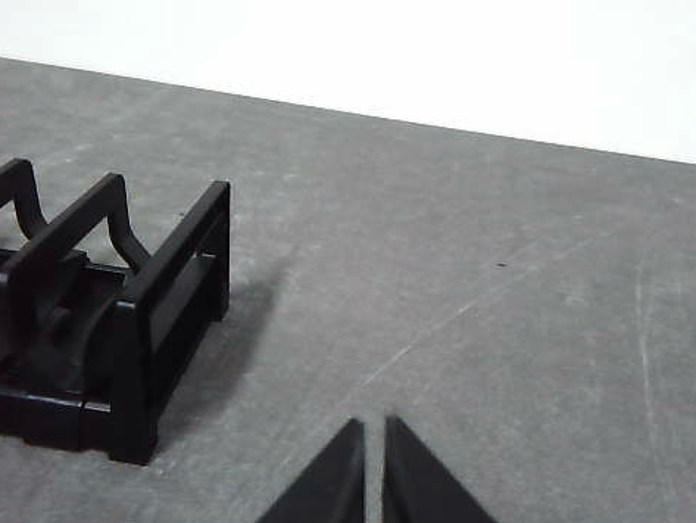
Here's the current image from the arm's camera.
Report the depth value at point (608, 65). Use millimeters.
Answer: Somewhere near 668 millimeters.
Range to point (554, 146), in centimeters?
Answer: 70.6 centimeters.
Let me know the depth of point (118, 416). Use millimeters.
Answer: About 264 millimeters from the camera.
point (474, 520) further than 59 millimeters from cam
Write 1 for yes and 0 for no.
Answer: 1
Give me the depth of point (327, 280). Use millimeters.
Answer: 417 millimeters or so.
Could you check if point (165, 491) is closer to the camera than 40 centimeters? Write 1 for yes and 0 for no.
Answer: 1
